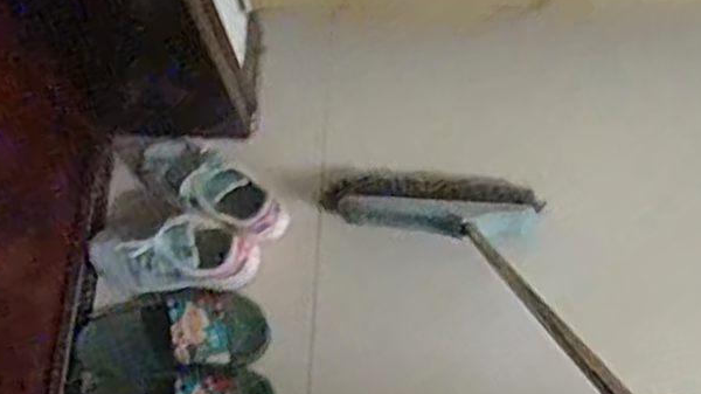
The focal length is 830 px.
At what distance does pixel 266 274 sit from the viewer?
115.2 cm

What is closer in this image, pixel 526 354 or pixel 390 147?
pixel 526 354

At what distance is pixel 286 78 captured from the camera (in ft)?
3.980

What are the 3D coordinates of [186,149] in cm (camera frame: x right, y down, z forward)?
(-24.0, -7.0, 121.0)

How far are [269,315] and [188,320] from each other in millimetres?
110

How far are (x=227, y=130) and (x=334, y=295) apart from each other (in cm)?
29.3

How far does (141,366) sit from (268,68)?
0.455 metres

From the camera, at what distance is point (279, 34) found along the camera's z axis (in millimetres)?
1189

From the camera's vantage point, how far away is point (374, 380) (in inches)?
45.25

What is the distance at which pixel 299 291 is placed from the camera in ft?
3.801

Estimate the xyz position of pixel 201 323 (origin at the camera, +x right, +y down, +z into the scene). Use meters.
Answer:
(-0.202, 0.171, 1.121)

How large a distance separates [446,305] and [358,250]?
5.75 inches

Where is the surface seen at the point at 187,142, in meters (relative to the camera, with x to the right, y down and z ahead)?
(-0.238, -0.080, 1.208)

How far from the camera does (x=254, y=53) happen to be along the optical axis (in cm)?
120.3

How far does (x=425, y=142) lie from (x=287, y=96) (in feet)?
0.706

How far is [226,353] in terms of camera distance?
3.681 feet

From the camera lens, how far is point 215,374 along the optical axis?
1.115m

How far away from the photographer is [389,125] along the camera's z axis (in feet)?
4.033

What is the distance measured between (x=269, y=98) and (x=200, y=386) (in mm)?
422
